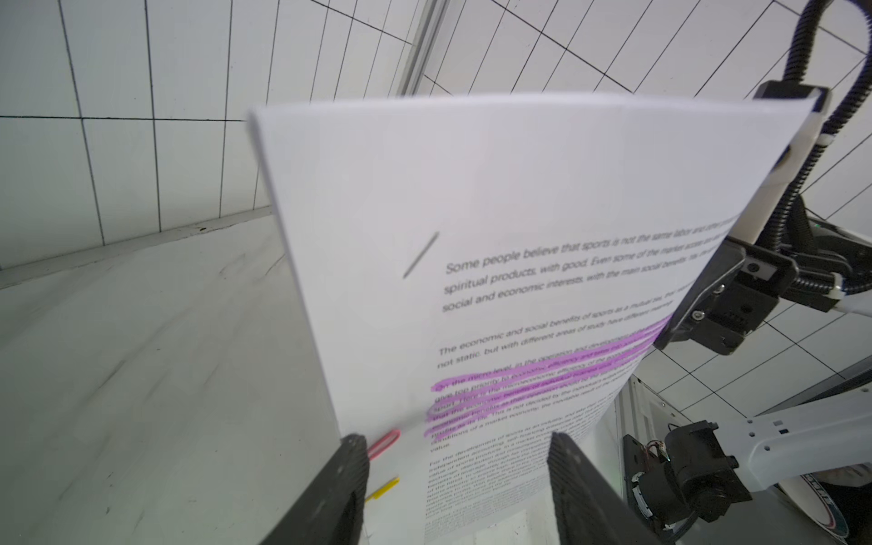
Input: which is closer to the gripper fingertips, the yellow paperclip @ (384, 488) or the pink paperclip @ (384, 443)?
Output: The pink paperclip
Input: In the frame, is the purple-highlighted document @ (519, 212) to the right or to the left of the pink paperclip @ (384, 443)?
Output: Right
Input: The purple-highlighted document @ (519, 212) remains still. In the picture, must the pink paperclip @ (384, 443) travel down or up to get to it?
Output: Up
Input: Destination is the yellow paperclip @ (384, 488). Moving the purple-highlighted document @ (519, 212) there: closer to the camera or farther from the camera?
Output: Farther
